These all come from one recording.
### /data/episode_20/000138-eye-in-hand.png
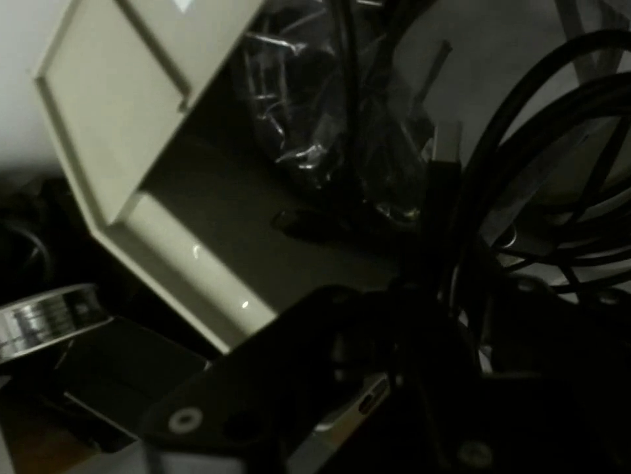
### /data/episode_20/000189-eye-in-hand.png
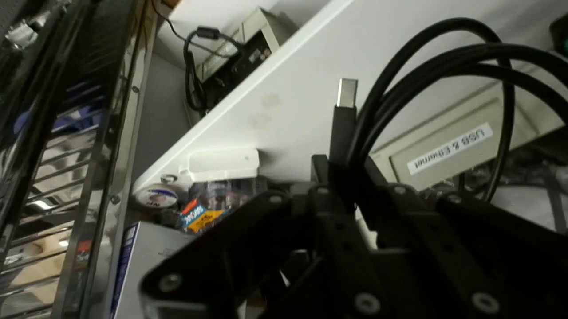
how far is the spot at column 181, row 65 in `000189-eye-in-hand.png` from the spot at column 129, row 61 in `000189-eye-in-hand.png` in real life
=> Approximately 131 millimeters.
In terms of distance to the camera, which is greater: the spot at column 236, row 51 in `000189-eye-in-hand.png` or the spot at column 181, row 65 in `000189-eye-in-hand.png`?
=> The spot at column 181, row 65 in `000189-eye-in-hand.png` lies farther out.
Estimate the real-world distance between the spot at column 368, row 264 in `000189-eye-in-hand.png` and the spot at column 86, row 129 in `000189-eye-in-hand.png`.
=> Straight line: 479 millimeters.
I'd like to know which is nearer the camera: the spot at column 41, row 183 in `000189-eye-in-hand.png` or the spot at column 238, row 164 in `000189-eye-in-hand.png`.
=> The spot at column 238, row 164 in `000189-eye-in-hand.png` is closest.
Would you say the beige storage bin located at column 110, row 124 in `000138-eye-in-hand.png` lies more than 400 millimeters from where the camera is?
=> No.
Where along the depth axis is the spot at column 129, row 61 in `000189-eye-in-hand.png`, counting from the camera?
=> 483 millimeters, roughly.
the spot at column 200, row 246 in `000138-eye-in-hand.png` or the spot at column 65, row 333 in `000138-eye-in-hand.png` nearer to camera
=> I'd say the spot at column 200, row 246 in `000138-eye-in-hand.png`.
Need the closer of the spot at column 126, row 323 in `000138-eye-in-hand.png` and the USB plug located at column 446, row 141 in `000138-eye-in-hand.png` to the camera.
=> The USB plug located at column 446, row 141 in `000138-eye-in-hand.png` is closer.
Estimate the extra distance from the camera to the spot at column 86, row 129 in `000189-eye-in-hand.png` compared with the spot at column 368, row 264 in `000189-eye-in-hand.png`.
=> The spot at column 86, row 129 in `000189-eye-in-hand.png` is farther by 371 millimeters.
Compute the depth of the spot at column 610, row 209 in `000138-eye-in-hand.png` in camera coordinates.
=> 263 millimeters or so.
